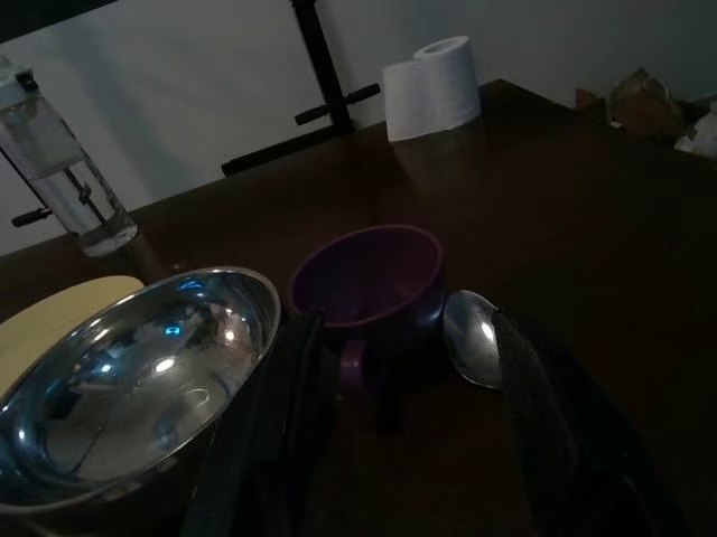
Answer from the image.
> How far off is the surface at x=478, y=139 from the surface at x=62, y=412? Write numbers in words.
Four hundred fifty millimetres
> How far off is the surface at x=478, y=106 from the surface at x=53, y=160? Write numbers in words.
Five hundred seven millimetres
> How far off is the surface at x=657, y=308 from the surface at x=610, y=257? Write numbers in words.
Fifty-one millimetres
> How far away does the surface at x=53, y=160 sit from the point where this was shot? Write numbers in words.
Five hundred twenty-three millimetres
> Determine whether the surface at x=478, y=106 is positioned farther from the camera than the surface at x=245, y=282. (Y/N)
Y
> If I'm looking through this camera, how far away is the surface at x=610, y=257? Write numbers in words.
Two hundred eighty-three millimetres
